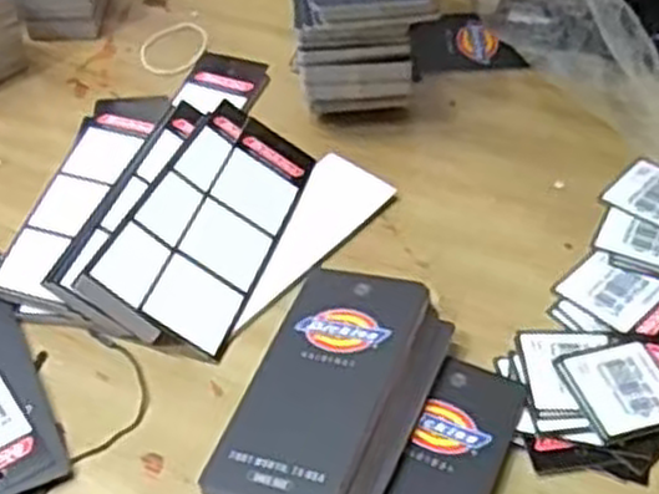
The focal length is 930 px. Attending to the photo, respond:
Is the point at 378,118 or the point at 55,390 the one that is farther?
the point at 378,118

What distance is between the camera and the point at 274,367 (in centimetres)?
35.1

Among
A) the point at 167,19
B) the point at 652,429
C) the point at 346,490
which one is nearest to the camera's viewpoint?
the point at 346,490

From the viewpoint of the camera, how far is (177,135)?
0.42 m

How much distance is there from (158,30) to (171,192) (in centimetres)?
15.6

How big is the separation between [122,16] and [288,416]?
0.940 feet

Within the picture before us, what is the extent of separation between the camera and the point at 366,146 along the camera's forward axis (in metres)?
0.46

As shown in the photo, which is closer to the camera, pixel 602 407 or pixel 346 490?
pixel 346 490

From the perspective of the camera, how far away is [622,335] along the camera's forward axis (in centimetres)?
37.6

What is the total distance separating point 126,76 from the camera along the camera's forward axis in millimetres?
489

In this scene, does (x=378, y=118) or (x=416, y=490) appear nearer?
(x=416, y=490)

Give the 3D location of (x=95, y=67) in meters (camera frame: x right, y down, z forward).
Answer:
(-0.126, -0.096, 0.492)

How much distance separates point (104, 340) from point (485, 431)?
0.15m

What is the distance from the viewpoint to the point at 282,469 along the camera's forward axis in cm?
31.6

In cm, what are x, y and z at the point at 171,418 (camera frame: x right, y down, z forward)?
(-6.0, 6.6, 34.9)

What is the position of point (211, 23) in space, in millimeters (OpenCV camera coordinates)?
(-67, -125, 520)

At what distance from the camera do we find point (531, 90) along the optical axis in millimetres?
481

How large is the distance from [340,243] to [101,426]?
0.13m

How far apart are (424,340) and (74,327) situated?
143 mm

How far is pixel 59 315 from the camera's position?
1.250ft

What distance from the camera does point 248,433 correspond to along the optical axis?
0.33 m

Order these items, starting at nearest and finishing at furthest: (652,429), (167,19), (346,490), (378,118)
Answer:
(346,490)
(652,429)
(378,118)
(167,19)
